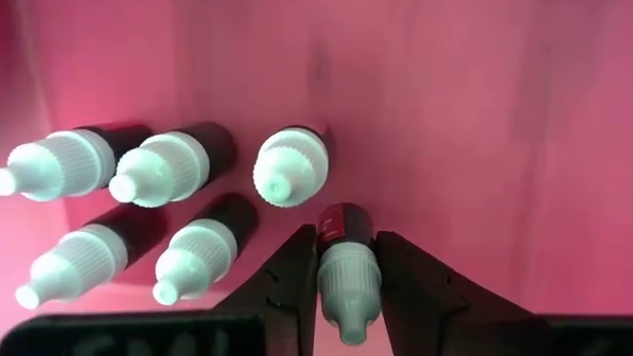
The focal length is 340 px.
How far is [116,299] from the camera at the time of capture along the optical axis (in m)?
0.14

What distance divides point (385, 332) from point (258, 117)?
0.09 m

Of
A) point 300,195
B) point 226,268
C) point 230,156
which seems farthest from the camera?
point 230,156

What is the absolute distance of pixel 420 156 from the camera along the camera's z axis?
11.2 cm

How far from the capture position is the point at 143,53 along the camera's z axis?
11.3 cm

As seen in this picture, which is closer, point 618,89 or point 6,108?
point 618,89

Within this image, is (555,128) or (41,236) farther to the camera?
(41,236)

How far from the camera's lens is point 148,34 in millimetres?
111

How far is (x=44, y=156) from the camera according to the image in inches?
3.16

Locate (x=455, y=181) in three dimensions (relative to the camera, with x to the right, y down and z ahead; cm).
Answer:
(4.6, 0.1, 11.4)

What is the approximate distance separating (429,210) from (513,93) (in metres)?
0.04

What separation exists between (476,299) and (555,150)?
7.2 cm

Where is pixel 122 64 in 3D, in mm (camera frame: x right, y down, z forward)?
(-65, -38, 114)

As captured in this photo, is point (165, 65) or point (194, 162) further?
point (165, 65)

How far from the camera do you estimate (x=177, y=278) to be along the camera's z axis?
8.2 centimetres

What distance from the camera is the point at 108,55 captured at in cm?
11.4

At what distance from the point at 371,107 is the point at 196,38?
0.06m

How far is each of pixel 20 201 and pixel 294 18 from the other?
0.406ft

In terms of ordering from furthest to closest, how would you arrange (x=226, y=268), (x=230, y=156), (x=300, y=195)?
(x=230, y=156), (x=226, y=268), (x=300, y=195)

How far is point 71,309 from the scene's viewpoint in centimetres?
14.2

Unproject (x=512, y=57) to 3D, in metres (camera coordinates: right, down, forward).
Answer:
(0.059, -0.036, 0.102)

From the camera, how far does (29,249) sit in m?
0.14

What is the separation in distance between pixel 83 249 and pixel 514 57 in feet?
0.45
